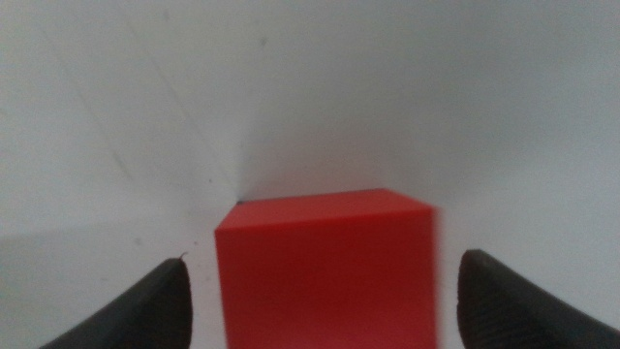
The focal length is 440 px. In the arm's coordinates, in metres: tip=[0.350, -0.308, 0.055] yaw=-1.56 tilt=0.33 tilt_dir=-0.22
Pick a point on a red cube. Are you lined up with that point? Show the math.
Red cube: at (325, 266)
Where the gripper would land: (328, 282)
Offset right in the image ≈ -0.001 m
Offset up in the image ≈ 0.007 m
Image right, in the arm's axes = (cos(yaw), sin(yaw)) = (cos(-1.56), sin(-1.56)) = (0.011, -1.000)
Image up, in the arm's axes = (-sin(yaw), cos(yaw)) = (1.000, 0.011)
Move = offset right × image right + offset up × image up = -0.001 × (0.011, -1.000) + 0.007 × (1.000, 0.011) = (0.007, 0.001) m
Goal = tip + move = (0.350, -0.308) + (0.007, 0.001) = (0.357, -0.307) m
Distance to move = √(0.007² + 0.001²) = 0.007 m
Lined up (within 0.02 m)? 0.007 < 0.02, so yes
